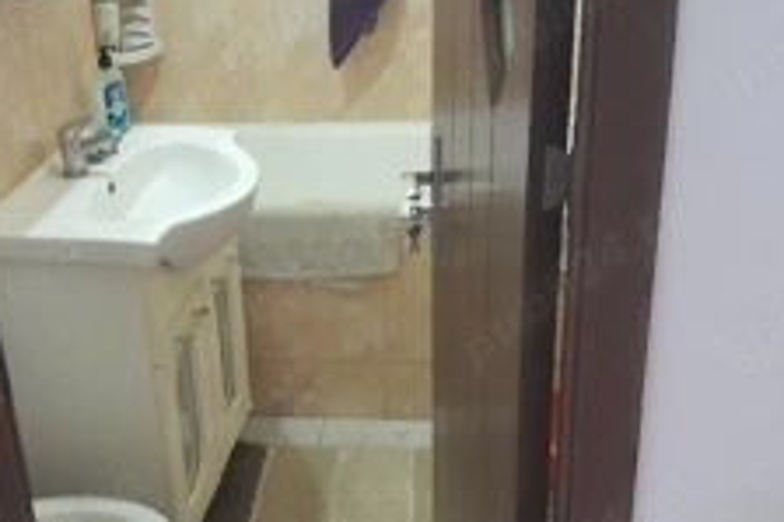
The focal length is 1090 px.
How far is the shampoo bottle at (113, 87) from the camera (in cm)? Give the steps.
Endpoints: (106, 46), (116, 138)
Physical span ≈ 20.8 cm
Span in the image = sqrt((116 - 106)^2 + (138 - 46)^2) = 93 px
Distance = focal length * physical span / span in the image = 1090 * 20.8 / 93 = 243.8 cm
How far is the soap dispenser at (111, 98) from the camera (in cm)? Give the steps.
Endpoints: (106, 47), (116, 139)
Physical span ≈ 20.8 cm
Span in the image = sqrt((116 - 106)^2 + (139 - 47)^2) = 93 px
Distance = focal length * physical span / span in the image = 1090 * 20.8 / 93 = 243.8 cm
